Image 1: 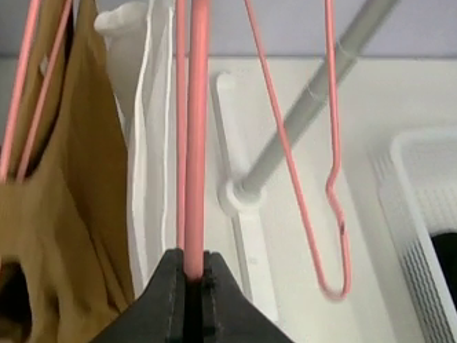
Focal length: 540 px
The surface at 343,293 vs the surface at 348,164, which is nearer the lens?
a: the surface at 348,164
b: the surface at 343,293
b: the surface at 343,293

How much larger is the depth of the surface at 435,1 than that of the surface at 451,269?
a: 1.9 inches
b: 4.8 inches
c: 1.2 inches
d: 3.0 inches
b: 4.8 inches

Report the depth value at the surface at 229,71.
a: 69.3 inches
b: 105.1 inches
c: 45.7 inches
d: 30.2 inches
d: 30.2 inches

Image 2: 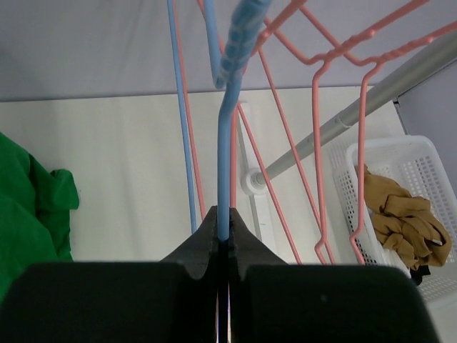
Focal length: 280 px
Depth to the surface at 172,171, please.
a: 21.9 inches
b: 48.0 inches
a: 21.9 inches

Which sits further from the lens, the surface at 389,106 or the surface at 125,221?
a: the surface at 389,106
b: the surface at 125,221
a: the surface at 389,106

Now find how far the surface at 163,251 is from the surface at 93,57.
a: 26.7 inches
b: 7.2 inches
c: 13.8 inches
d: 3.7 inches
c: 13.8 inches

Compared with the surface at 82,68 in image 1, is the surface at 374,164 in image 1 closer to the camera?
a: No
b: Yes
a: No

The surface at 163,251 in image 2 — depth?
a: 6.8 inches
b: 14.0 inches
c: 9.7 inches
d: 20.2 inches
d: 20.2 inches

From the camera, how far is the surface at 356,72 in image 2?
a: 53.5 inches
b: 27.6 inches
b: 27.6 inches

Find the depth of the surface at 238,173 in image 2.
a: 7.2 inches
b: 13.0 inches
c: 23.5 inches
c: 23.5 inches

